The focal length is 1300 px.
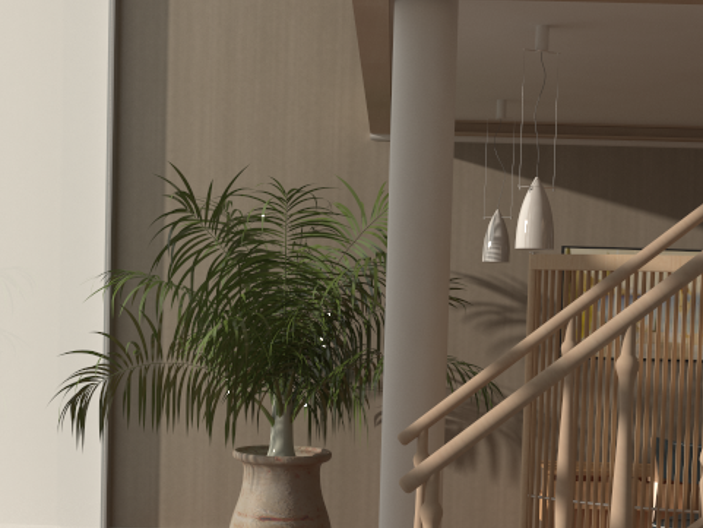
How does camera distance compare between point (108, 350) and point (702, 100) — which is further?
point (108, 350)

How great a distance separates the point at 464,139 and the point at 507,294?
35.6 inches

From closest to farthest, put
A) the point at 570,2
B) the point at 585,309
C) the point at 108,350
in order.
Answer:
the point at 585,309 < the point at 570,2 < the point at 108,350

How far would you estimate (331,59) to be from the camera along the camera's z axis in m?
7.41

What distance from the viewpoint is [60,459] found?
20.7 ft

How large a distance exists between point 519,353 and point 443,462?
982 mm

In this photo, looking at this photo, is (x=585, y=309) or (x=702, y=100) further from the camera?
(x=702, y=100)

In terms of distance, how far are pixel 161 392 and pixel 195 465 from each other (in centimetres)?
141

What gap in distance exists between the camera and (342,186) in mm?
7389

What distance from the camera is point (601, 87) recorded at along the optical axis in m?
6.02

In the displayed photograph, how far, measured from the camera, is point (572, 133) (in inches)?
287

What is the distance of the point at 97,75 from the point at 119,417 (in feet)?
6.28

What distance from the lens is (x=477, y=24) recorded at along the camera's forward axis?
4746 millimetres

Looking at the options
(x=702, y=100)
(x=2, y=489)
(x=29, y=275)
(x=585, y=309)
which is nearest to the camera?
(x=585, y=309)

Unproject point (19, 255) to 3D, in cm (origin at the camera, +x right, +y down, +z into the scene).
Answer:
(-142, -3, 559)

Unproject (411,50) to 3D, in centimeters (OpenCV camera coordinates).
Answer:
(18, -65, 404)

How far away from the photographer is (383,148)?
739 cm

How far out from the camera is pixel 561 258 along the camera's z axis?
4099 millimetres

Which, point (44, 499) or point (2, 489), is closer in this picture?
point (2, 489)

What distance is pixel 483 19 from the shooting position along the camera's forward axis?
15.3ft

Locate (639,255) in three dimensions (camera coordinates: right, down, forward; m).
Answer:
(0.83, -0.02, 3.75)

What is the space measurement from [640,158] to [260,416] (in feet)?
8.50

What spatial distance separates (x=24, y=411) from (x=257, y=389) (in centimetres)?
107
